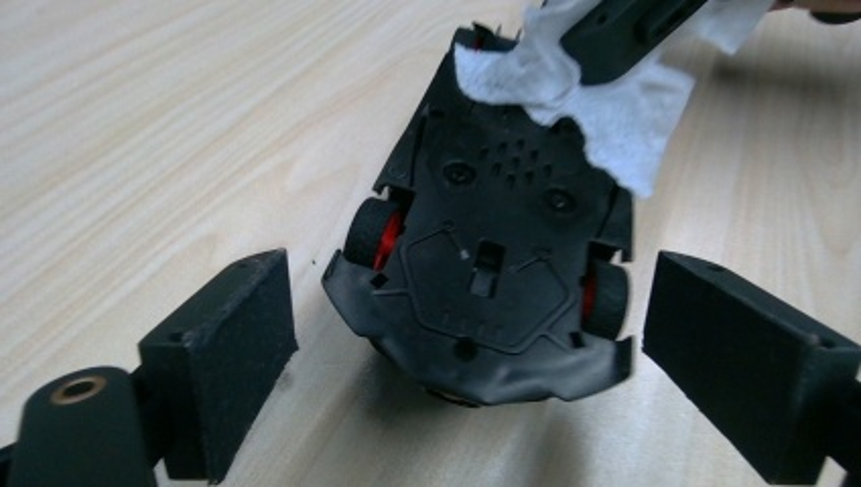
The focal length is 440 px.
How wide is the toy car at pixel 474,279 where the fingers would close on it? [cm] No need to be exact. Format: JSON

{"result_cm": 6}

